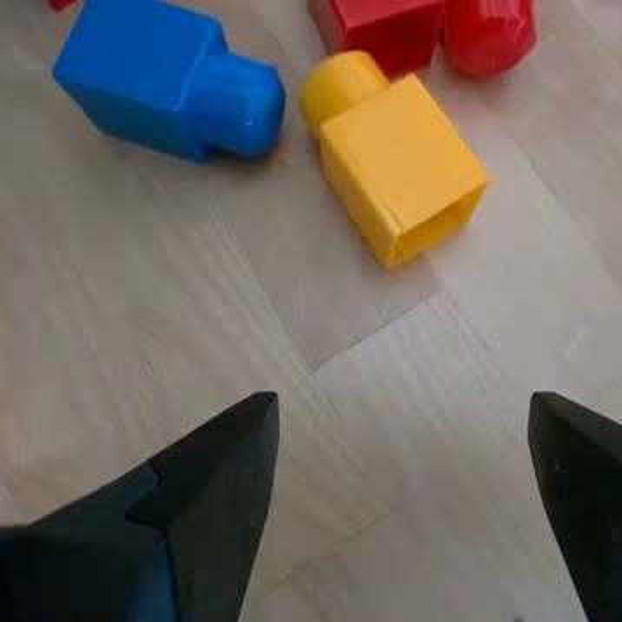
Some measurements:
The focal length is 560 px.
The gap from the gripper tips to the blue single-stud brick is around 106mm.
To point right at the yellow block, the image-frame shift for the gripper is up.
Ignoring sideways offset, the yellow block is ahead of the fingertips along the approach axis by 56mm.
